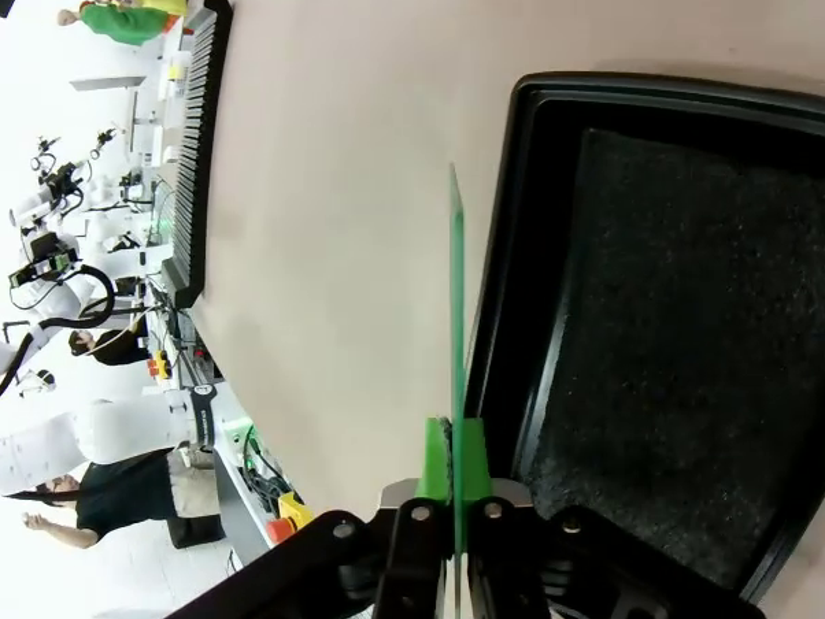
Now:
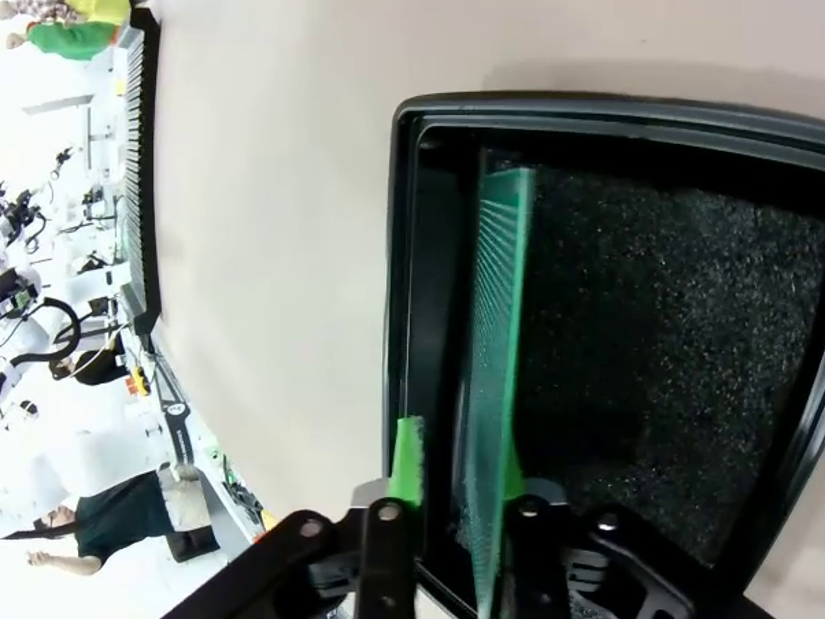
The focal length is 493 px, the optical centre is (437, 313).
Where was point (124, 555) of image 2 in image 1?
[121, 534]
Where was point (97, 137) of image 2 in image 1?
[142, 121]
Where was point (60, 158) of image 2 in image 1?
[102, 138]
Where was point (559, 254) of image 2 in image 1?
[648, 221]
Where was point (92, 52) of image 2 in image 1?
[143, 38]
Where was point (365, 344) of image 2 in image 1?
[439, 311]
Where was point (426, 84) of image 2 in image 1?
[528, 74]
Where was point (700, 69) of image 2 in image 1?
[772, 77]
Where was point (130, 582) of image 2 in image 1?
[126, 563]
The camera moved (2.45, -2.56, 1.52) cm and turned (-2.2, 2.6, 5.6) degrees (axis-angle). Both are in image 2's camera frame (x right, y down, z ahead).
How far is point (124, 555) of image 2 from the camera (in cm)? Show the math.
In image 1: (121, 534)
Lens distortion: too large to triangulate
Depth ≈ 259.7 cm
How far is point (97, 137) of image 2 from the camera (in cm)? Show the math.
In image 1: (142, 121)
Lens distortion: too large to triangulate
Depth ≈ 308.8 cm
